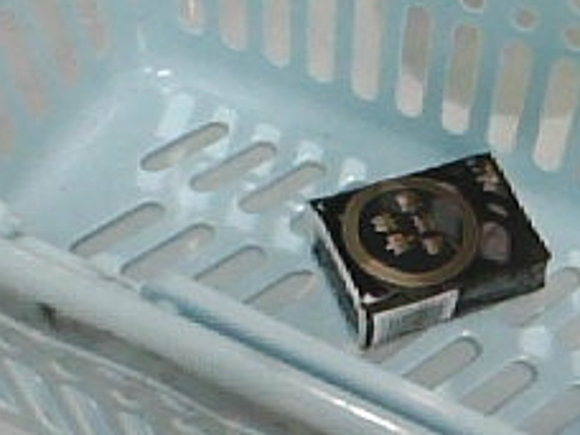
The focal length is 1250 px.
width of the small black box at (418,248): 7cm
